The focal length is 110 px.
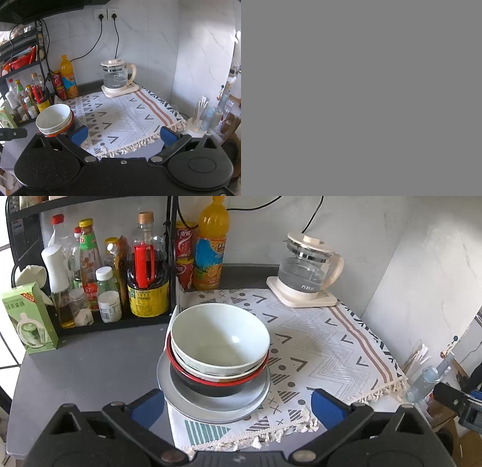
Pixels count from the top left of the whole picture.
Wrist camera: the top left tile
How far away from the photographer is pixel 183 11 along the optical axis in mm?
697

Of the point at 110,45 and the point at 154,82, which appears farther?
the point at 154,82

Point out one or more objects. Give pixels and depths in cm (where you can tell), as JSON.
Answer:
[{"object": "patterned cloth", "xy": [128, 117], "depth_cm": 52.2}, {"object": "glass kettle", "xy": [117, 78]}]

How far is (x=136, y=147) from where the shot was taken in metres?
0.417

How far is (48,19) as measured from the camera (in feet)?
1.384

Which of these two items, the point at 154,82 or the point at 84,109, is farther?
the point at 154,82

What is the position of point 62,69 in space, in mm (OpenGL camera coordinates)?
(-356, 174, -568)

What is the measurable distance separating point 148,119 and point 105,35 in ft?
1.913

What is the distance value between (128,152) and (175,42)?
3.394 feet

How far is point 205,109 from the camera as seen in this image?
0.700 metres

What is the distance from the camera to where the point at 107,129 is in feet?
1.541

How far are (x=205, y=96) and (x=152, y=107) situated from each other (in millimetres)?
651

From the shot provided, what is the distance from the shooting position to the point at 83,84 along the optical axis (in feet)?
2.455

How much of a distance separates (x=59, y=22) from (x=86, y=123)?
0.608 m

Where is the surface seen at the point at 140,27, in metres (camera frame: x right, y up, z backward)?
(0.124, 0.538, -0.708)

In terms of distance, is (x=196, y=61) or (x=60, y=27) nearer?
(x=60, y=27)

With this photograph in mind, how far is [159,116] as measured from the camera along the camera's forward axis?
52.2 cm

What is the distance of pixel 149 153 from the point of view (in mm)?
461
